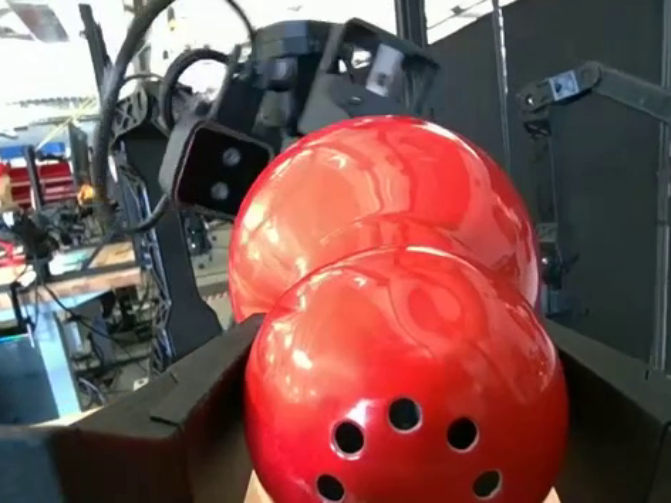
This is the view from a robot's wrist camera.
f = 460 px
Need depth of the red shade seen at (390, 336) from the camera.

0.068 m

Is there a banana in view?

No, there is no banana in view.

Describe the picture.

Two glossy red rounded objects, the nearer one with dark round holes, sit in front of black robotic equipment in a cluttered workshop.

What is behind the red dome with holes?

Another glossy red rounded object is behind it.

